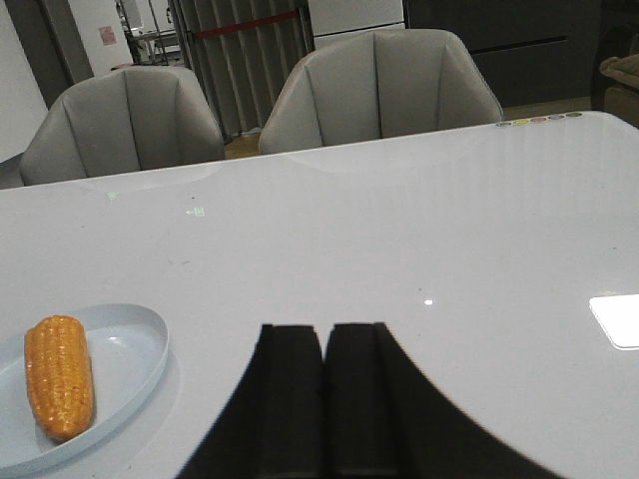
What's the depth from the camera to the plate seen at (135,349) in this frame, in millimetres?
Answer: 438 mm
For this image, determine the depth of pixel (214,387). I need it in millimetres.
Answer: 378 mm
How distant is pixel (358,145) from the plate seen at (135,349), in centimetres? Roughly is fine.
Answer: 56 cm
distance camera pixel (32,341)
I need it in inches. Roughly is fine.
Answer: 16 in
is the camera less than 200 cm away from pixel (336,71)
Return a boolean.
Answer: True
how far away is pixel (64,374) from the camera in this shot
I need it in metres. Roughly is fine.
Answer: 0.36 m
